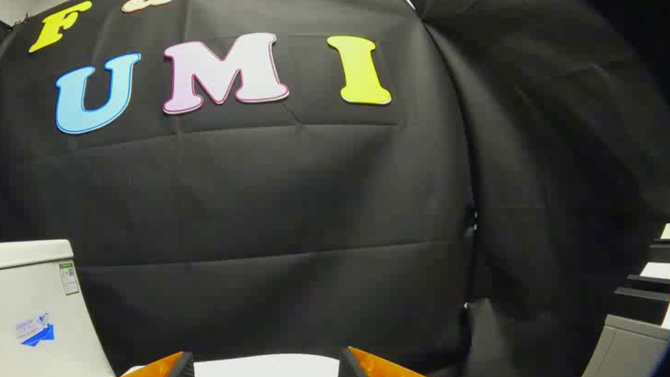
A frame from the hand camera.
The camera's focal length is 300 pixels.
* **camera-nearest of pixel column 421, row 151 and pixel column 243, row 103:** pixel column 243, row 103
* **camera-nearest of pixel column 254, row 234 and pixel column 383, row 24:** pixel column 254, row 234
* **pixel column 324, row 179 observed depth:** 76.8 centimeters
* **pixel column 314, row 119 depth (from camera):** 77.5 centimeters
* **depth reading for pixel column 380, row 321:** 77.0 centimeters
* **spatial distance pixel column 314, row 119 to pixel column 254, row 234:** 38.2 centimeters
